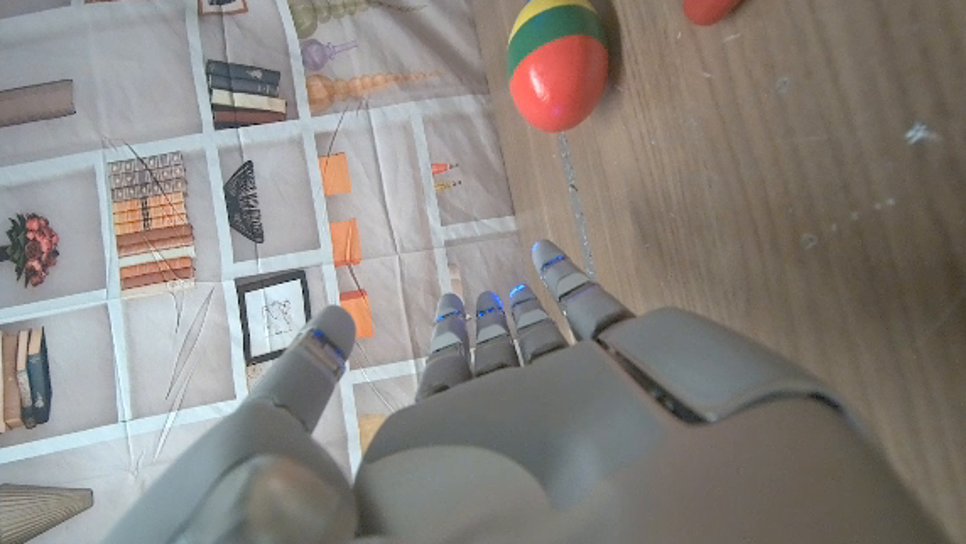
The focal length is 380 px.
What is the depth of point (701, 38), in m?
0.144
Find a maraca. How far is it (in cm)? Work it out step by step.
Position in the image: (559, 36)
Opposite edges: (507, 49), (605, 49)
Apparent size = 605 - 507 = 98 px
Real size ~ 5.1 cm
Depth = focal length * real size / apparent size = 380 * 5.1 / 98 = 19.8 cm
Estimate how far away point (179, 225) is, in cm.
52.8
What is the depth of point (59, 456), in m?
0.492
